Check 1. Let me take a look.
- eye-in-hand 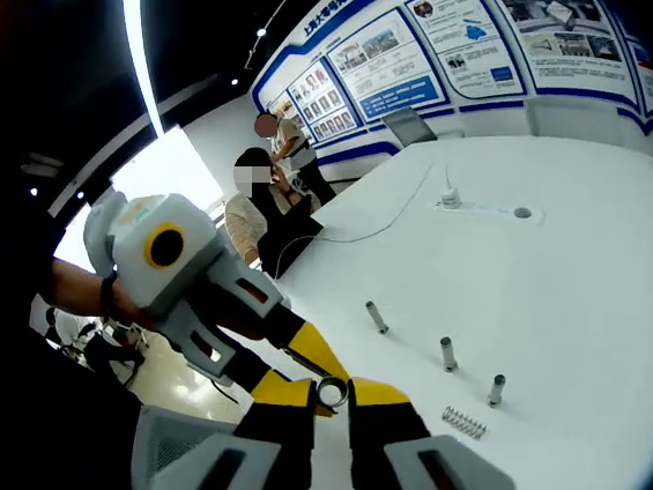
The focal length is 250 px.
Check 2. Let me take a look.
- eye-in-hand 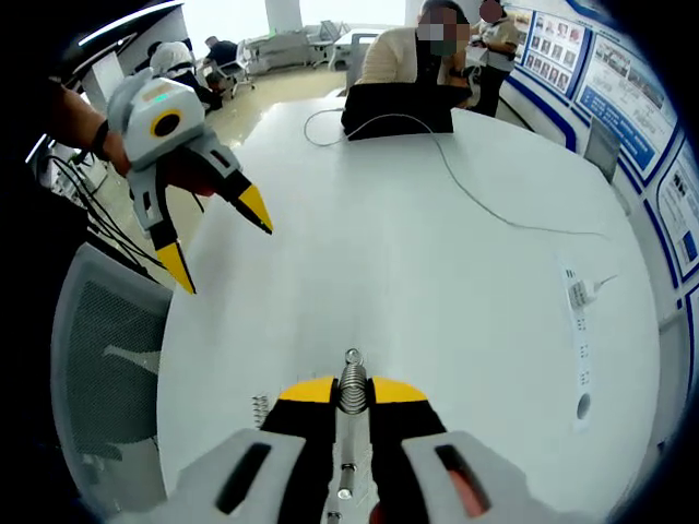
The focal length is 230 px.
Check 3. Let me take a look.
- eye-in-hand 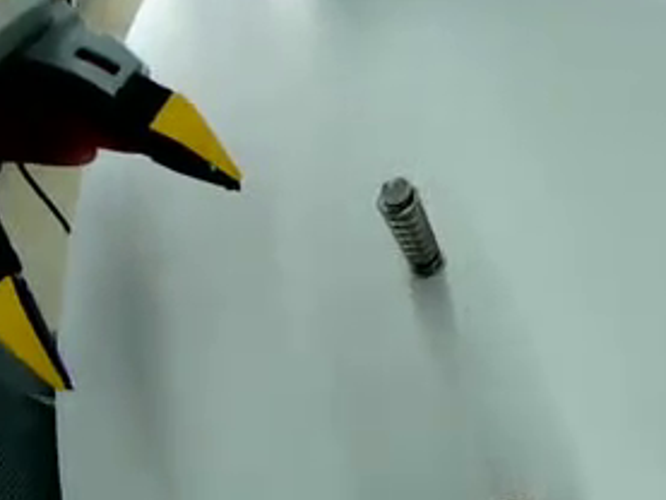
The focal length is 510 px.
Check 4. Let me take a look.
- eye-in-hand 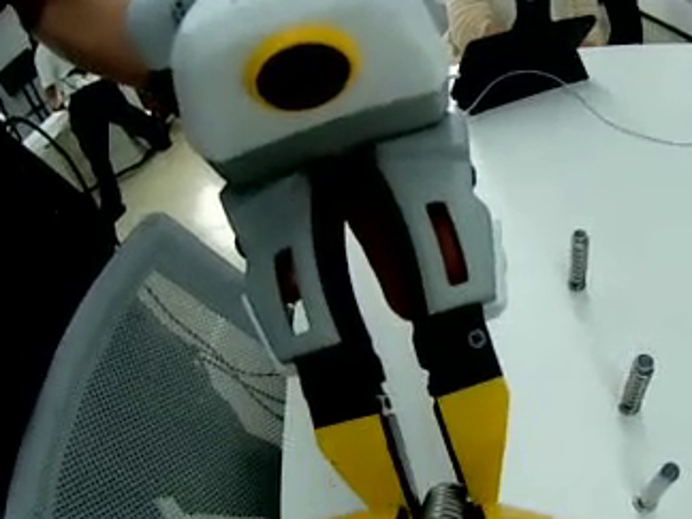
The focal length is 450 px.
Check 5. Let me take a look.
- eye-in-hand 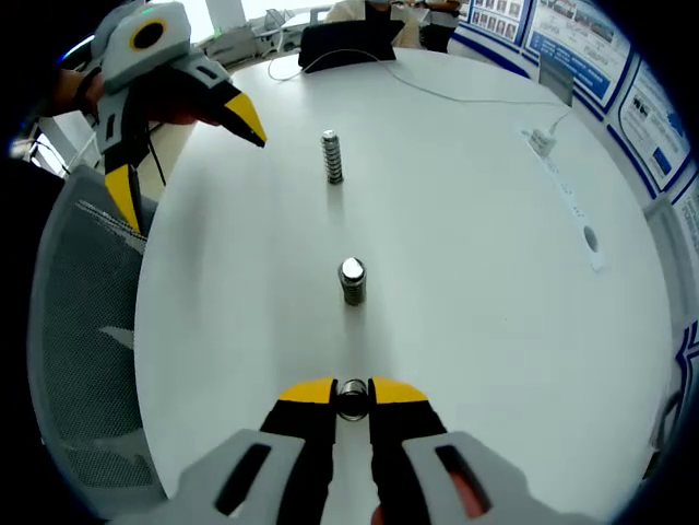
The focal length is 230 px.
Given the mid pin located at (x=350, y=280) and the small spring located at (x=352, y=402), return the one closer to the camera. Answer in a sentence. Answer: Between the mid pin located at (x=350, y=280) and the small spring located at (x=352, y=402), the lens is nearest to the small spring.
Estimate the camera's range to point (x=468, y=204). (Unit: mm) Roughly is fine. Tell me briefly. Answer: Measured from the camera, point (x=468, y=204) is 204mm away.
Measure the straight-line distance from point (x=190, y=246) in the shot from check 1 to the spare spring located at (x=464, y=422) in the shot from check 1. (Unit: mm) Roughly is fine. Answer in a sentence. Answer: The real-world distance between point (x=190, y=246) in the shot from check 1 and the spare spring located at (x=464, y=422) in the shot from check 1 is approximately 278mm.
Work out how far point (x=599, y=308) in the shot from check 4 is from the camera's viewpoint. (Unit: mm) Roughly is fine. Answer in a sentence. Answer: The distance between the lens and point (x=599, y=308) in the shot from check 4 is 313mm.
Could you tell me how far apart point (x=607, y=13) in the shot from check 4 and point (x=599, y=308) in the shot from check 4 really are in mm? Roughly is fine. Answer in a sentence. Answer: Point (x=607, y=13) in the shot from check 4 and point (x=599, y=308) in the shot from check 4 are 2461mm apart.
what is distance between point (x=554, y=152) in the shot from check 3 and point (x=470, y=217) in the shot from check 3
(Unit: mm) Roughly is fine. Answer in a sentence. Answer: Point (x=470, y=217) in the shot from check 3 lies at a distance from point (x=554, y=152) in the shot from check 3 of about 56mm.
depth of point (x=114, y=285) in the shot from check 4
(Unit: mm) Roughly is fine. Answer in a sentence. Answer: In camera coordinates, point (x=114, y=285) in the shot from check 4 has a depth of 313mm.
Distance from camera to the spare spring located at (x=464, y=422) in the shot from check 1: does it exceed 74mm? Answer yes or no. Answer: Yes.
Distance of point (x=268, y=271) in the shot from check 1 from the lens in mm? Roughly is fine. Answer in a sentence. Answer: The camera depth at point (x=268, y=271) in the shot from check 1 is 624mm.
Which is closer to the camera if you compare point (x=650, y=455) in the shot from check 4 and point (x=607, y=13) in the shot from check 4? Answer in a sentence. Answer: Between point (x=607, y=13) in the shot from check 4 and point (x=650, y=455) in the shot from check 4, the nearer to the camera turns out to be point (x=650, y=455) in the shot from check 4.
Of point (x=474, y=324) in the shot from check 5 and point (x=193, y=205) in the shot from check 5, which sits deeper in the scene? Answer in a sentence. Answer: Given point (x=474, y=324) in the shot from check 5 and point (x=193, y=205) in the shot from check 5, the farther one from the lens is point (x=193, y=205) in the shot from check 5.
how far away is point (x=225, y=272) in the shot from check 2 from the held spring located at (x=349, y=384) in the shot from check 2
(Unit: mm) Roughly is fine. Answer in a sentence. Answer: As the crow flies, the held spring located at (x=349, y=384) in the shot from check 2 to point (x=225, y=272) in the shot from check 2 is 225mm.
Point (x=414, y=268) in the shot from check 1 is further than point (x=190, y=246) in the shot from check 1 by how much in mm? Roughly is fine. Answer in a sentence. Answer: From the camera, point (x=414, y=268) in the shot from check 1 is more distant than point (x=190, y=246) in the shot from check 1 by 270mm.
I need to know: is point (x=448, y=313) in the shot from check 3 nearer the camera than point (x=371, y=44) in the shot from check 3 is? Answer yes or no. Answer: Yes.
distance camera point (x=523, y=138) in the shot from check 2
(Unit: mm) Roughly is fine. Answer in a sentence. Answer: Measured from the camera, point (x=523, y=138) in the shot from check 2 is 412mm away.
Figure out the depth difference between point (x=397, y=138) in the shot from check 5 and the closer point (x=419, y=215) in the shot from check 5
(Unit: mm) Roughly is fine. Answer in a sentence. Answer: Seen from the camera, point (x=397, y=138) in the shot from check 5 lies further off than point (x=419, y=215) in the shot from check 5 by about 42mm.
